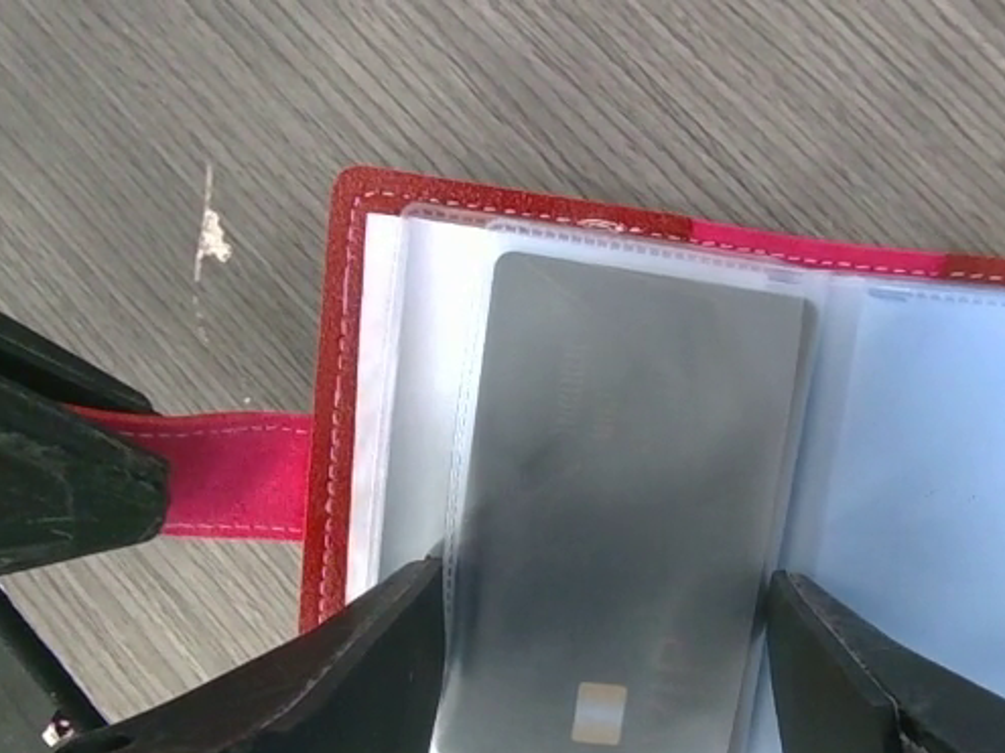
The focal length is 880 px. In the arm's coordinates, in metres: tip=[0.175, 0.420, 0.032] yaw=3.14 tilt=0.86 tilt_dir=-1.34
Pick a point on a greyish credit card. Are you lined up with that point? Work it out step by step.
Greyish credit card: at (640, 400)
Going straight down, the gripper lands at: (600, 589)
Offset right in the picture ≈ 0.008 m
Offset up in the picture ≈ 0.031 m
Picture right, in the arm's axes = (cos(yaw), sin(yaw)) = (cos(3.14), sin(3.14)) = (-1.000, 0.002)
Picture up, in the arm's axes = (-sin(yaw), cos(yaw)) = (-0.002, -1.000)
Move = offset right · picture right + offset up · picture up = 0.008 · (-1.000, 0.002) + 0.031 · (-0.002, -1.000) = (-0.008, -0.031) m
Goal = tip + move = (0.175, 0.420) + (-0.008, -0.031) = (0.167, 0.389) m
Distance to move = √((-0.008)² + (-0.031)²) = 0.032 m
Lined up (within 0.02 m)? 0.032 ≥ 0.02, so no
